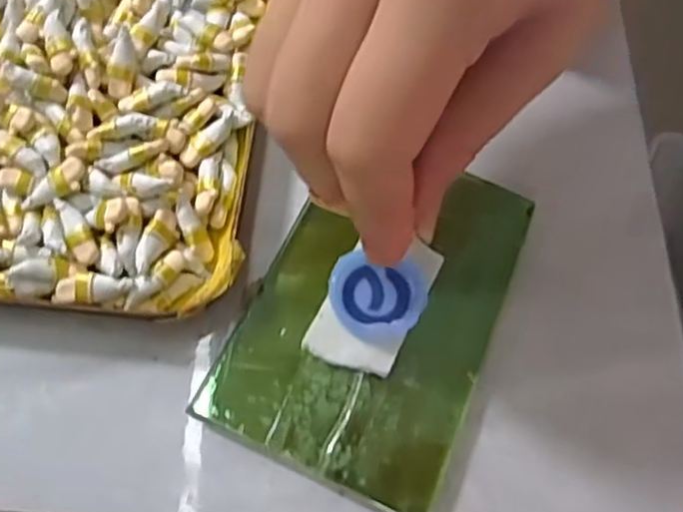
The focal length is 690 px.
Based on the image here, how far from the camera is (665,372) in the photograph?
204mm

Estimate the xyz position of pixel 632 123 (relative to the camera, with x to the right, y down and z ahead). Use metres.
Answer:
(0.094, -0.044, 0.238)

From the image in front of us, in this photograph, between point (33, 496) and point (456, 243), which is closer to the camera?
point (33, 496)

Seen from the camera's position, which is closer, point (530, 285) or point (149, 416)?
point (149, 416)

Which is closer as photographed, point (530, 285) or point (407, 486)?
point (407, 486)

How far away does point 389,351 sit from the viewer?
0.196 metres

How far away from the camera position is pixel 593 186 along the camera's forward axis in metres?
0.227

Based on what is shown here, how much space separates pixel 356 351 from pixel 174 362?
0.053 m

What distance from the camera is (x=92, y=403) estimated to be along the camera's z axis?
7.54 inches

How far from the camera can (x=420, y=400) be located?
0.195m

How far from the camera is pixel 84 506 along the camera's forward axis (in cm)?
18.2

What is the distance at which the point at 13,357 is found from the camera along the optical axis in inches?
7.63

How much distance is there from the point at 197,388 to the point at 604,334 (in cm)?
11.7

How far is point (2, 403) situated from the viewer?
18.9cm

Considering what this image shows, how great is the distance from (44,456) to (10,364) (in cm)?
2.9

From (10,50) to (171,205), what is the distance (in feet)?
0.238

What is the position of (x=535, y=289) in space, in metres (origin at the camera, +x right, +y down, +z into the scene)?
(0.056, 0.010, 0.214)

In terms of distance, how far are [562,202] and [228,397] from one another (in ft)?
0.390

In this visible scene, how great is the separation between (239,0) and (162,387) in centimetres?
13.5

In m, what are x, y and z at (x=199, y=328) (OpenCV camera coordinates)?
(-0.043, 0.022, 0.202)

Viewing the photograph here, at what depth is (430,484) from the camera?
189 mm
